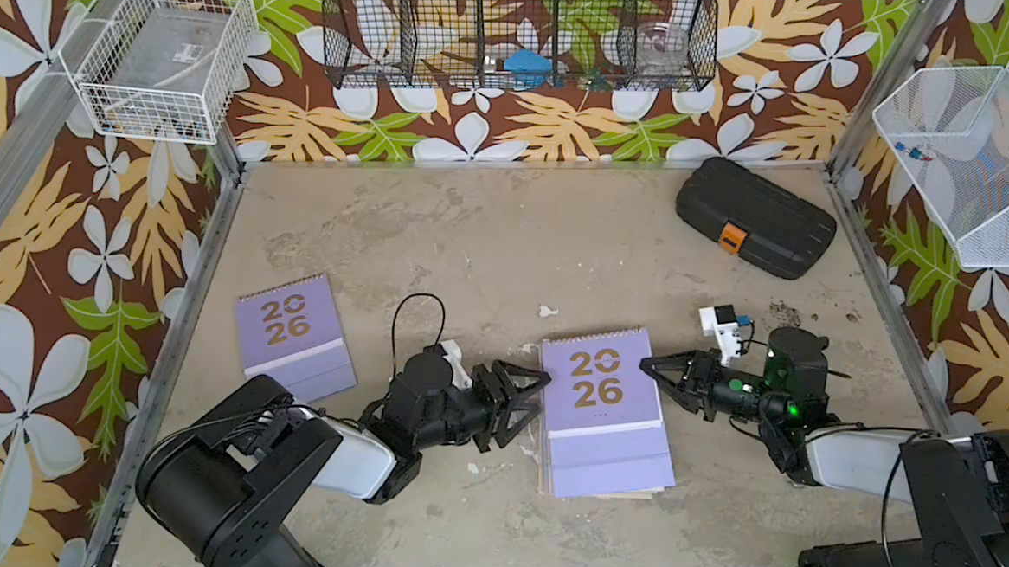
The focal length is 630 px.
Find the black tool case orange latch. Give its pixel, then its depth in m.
(777, 230), 1.061 m
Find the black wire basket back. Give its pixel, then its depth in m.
(408, 18), 0.988 m
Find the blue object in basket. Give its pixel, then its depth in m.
(530, 70), 0.956 m
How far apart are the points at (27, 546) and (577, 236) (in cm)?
86.2
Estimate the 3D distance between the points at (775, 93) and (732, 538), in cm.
74.8
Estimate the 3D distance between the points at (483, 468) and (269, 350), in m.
0.377
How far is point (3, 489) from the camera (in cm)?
69.4
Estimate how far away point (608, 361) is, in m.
0.880
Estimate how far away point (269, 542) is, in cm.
49.1
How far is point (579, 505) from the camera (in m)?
0.836
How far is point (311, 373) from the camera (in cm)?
95.6
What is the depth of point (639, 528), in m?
0.829
